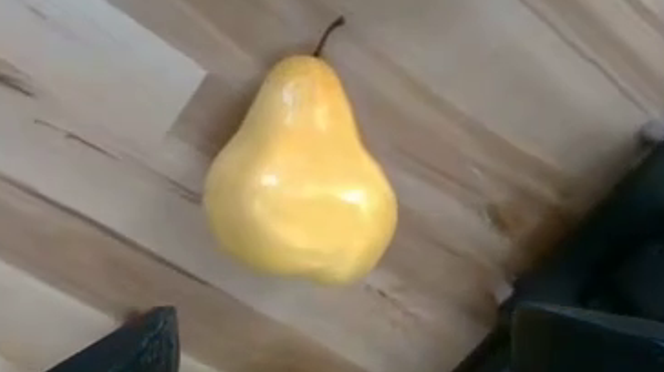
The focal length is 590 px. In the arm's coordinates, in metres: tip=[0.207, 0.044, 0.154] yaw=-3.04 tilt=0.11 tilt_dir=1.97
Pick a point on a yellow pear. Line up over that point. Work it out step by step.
Yellow pear: pixel (301, 199)
Where the gripper would land: (313, 134)
Error right in the image ≈ -0.004 m
Error up in the image ≈ -0.022 m
Image right, in the arm's axes = (cos(yaw), sin(yaw)) = (cos(-3.04), sin(-3.04)) = (-0.995, -0.101)
Image up, in the arm's axes = (-sin(yaw), cos(yaw)) = (0.101, -0.995)
Move = error right × image right + error up × image up = -0.004 × (-0.995, -0.101) + (-0.022) × (0.101, -0.995) = (0.002, 0.022) m
Target = tip + move = (0.207, 0.044) + (0.002, 0.022) = (0.209, 0.066) m
Length of the move = √(0.002² + 0.022²) = 0.022 m
Lined up already (within 0.02 m)? 0.022 ≥ 0.02, so no
